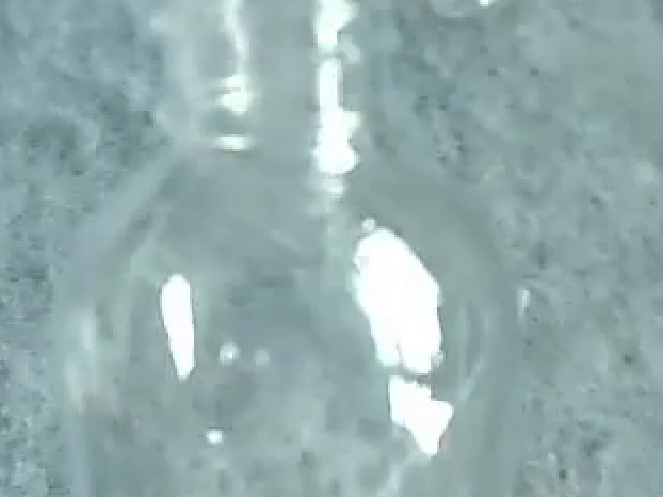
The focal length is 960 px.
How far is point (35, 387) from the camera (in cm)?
21.8
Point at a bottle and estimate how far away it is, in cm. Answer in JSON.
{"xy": [288, 325], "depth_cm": 17.5}
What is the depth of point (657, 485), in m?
0.249
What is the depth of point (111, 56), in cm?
21.6
